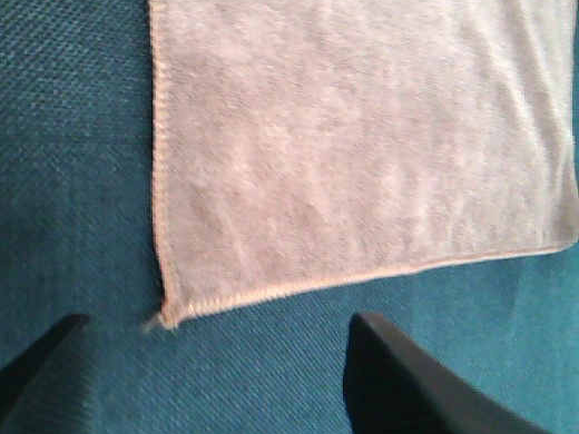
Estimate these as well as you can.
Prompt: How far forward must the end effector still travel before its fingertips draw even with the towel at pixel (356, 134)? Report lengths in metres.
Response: 0.132 m

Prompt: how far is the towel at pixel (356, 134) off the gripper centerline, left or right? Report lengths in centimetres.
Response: 6.1 cm to the right

